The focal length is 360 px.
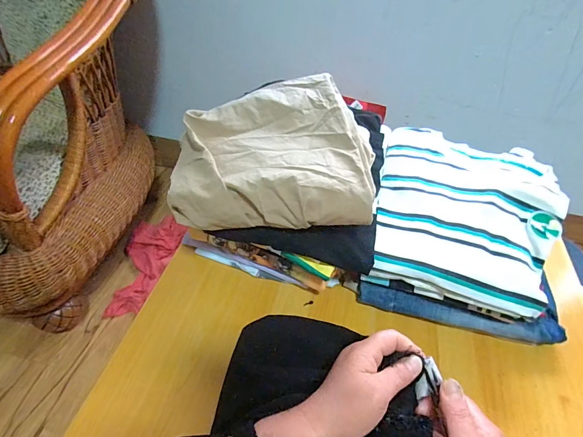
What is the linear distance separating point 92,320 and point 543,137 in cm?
137.4

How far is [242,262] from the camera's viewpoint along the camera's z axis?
515mm

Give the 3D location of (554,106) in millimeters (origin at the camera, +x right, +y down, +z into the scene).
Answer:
(723, -310, 986)

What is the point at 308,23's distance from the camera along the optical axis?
3.299 ft

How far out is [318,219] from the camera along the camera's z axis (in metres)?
0.381

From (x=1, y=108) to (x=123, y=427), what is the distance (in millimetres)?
570

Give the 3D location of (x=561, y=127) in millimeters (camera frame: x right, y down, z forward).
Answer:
(770, -258, 1020)

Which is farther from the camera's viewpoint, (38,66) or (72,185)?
(72,185)

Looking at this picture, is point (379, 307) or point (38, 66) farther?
point (38, 66)

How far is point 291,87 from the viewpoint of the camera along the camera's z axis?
48.8 cm

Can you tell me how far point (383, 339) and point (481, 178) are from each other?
10.43 inches

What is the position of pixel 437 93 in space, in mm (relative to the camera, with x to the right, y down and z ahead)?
(422, -361, 1036)

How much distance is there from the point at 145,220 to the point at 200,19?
2.100ft

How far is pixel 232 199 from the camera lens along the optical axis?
39.7cm

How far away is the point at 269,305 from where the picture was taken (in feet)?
1.579

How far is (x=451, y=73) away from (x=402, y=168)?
0.641 metres

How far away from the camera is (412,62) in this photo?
3.285ft

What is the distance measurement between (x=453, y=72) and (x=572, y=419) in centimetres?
86.8

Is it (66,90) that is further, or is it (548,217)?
(66,90)

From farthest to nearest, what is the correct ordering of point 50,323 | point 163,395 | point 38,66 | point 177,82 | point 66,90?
point 177,82
point 50,323
point 66,90
point 38,66
point 163,395

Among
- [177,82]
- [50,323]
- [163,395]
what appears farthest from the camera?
[177,82]

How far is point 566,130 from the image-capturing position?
102.3 cm

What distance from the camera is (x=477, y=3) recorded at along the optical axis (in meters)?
0.871
